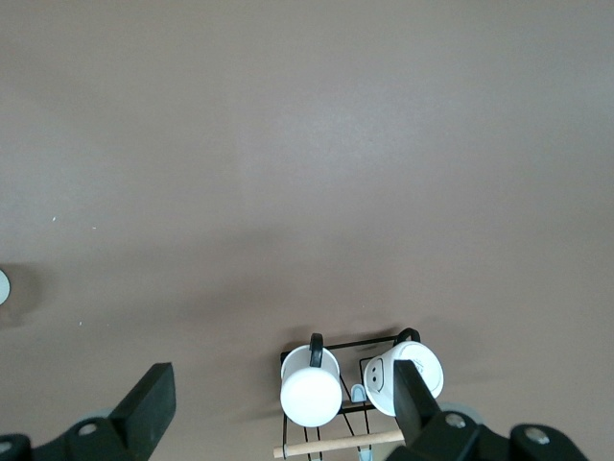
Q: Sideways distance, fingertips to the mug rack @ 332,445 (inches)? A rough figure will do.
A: right by 2 inches
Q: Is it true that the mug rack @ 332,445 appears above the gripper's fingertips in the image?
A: no
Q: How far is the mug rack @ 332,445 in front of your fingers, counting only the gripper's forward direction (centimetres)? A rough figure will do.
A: 32 centimetres
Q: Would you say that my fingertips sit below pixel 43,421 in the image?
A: no
